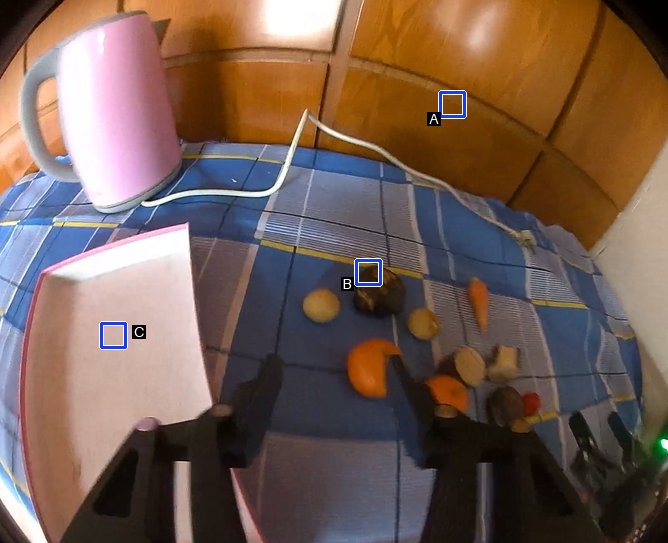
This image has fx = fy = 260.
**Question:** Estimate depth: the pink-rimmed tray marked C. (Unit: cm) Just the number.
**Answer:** 15.1

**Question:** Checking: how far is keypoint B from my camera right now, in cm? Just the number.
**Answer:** 22.0

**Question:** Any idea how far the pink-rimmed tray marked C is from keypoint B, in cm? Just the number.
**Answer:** 22.3

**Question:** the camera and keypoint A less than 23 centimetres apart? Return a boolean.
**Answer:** False

